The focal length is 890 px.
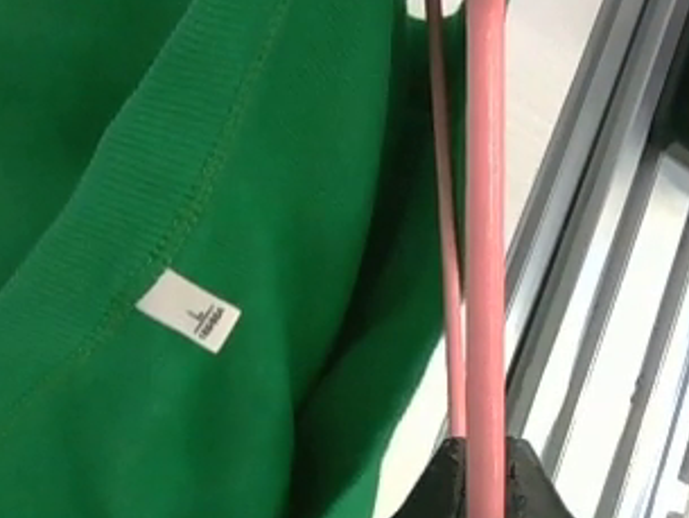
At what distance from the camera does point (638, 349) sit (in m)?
0.331

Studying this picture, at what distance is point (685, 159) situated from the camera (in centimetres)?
35.7

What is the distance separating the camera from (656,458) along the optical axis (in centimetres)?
32.1

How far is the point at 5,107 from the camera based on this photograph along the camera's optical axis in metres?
0.241

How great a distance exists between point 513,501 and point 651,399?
0.788 ft

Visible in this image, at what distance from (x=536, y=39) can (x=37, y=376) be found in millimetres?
232

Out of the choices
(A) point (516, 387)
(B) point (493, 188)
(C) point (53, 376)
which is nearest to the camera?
(B) point (493, 188)

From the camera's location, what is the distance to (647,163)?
1.157ft

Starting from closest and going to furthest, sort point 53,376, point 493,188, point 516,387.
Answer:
point 493,188 → point 53,376 → point 516,387

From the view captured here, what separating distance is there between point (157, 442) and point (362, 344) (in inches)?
2.19

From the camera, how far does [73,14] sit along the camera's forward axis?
0.250m

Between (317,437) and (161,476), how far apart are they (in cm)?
3.9

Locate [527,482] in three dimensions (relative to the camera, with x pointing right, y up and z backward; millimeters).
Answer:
(25, -31, -118)

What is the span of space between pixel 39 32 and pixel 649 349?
0.234 m

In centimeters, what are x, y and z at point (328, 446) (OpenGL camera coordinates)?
(-0.4, -4.7, -22.3)

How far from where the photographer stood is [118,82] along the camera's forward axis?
0.249 m

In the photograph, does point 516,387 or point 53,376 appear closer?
point 53,376

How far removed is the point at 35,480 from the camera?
0.211m

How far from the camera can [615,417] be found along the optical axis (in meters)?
0.320

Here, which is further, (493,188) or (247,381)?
(247,381)

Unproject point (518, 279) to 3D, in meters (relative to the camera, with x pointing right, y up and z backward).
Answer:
(0.065, -0.008, -0.324)
